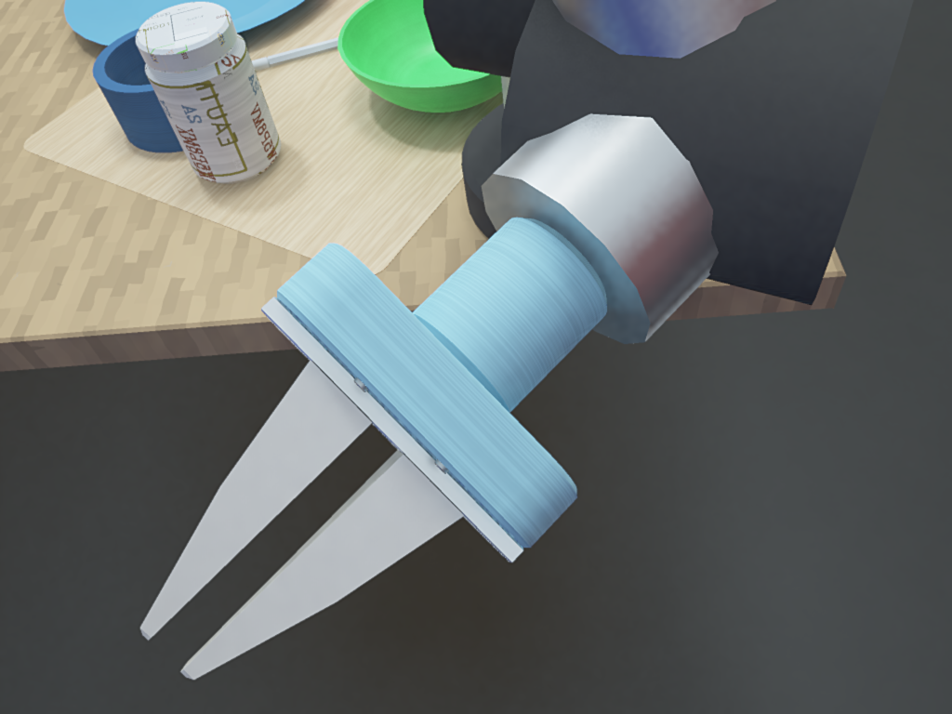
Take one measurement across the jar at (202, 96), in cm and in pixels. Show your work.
Physical size ~ 5.9 cm
Edges: (166, 113), (255, 72)
Size in pixels = sqrt((255 - 166)**2 + (113 - 72)**2) = 98 px
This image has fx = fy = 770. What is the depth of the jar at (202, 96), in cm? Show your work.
Distance = focal length * physical size / size in pixels = 770 * 5.9 / 98 = 46.4 cm
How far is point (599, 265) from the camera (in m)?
0.238
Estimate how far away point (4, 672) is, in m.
1.022
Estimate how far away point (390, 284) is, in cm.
43.8
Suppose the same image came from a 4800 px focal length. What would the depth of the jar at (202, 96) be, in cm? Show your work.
Distance = focal length * physical size / size in pixels = 4800 * 5.9 / 98 = 289.0 cm
